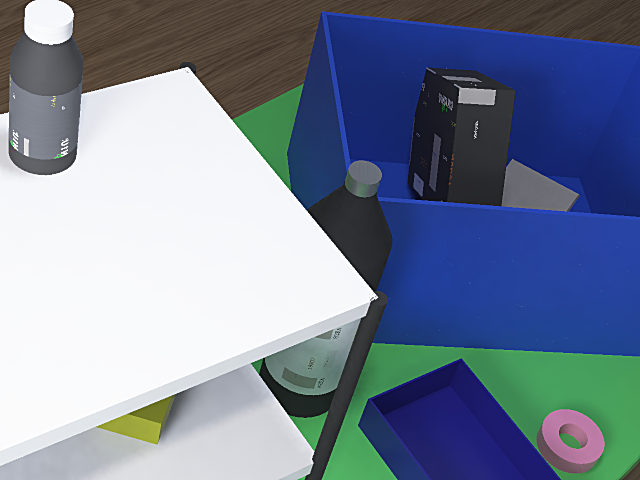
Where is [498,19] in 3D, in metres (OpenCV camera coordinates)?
(0.432, -0.534, 2.903)

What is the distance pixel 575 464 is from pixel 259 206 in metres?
0.568

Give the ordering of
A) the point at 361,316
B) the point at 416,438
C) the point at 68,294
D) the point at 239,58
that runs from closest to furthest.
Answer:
1. the point at 68,294
2. the point at 361,316
3. the point at 416,438
4. the point at 239,58

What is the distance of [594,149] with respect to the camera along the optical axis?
1.552m

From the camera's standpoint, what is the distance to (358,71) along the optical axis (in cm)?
142.3

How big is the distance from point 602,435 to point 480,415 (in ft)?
0.436

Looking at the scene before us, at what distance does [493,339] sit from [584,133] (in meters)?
0.343

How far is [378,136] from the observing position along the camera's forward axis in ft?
4.931

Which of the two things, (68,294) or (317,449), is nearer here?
(68,294)

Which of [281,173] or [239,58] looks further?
[239,58]

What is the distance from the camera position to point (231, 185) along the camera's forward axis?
857 mm

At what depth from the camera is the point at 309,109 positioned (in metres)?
1.390

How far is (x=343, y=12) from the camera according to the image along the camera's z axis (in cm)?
279.4

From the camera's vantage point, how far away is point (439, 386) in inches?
50.84

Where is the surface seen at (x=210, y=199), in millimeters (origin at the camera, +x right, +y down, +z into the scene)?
(-77, -28, 843)

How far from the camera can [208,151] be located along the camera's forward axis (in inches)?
34.50

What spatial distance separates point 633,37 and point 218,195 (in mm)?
2331
